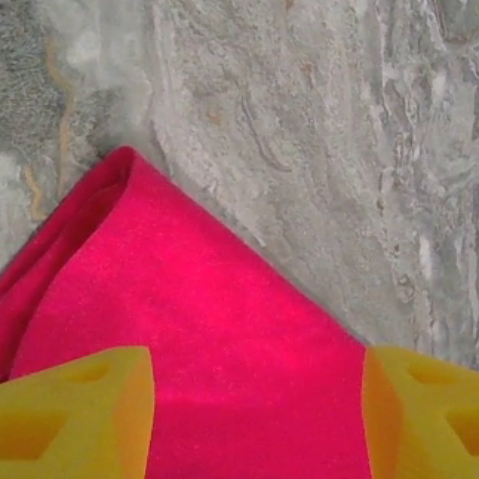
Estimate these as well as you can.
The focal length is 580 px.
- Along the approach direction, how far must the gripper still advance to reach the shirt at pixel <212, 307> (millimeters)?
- Something like 136 millimeters.
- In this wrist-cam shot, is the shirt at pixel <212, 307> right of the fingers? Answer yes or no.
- no
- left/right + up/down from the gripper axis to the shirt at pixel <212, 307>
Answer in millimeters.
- It's 19 millimeters to the left and 99 millimeters down in the gripper's frame.
